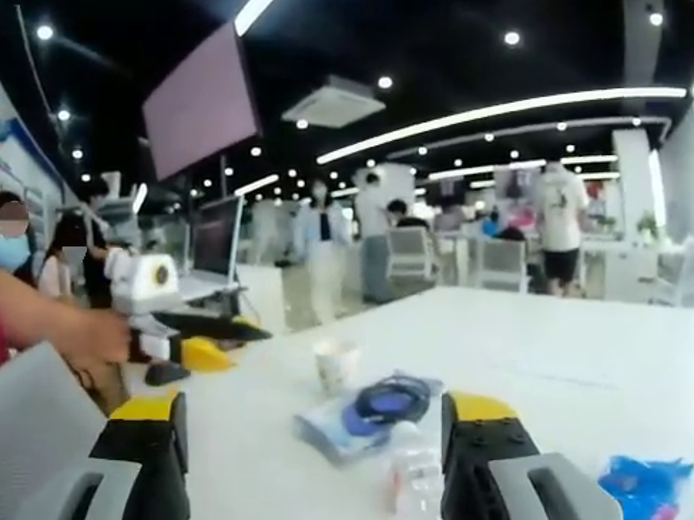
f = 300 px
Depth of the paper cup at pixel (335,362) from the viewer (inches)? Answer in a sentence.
The paper cup at pixel (335,362) lies at roughly 17.3in from the camera.

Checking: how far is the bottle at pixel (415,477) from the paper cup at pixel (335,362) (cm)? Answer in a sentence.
Measured in 3D, the distance from the bottle at pixel (415,477) to the paper cup at pixel (335,362) is 24.6cm.

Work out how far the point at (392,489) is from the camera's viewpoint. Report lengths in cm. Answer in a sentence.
The camera sees the point at (392,489) at a depth of 24.5cm.

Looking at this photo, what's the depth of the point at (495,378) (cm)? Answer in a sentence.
In this image, the depth of the point at (495,378) is roughly 45.6cm.

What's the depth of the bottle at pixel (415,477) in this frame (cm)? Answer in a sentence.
The bottle at pixel (415,477) appears at a camera distance of 20.8cm.

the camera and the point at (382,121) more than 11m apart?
No

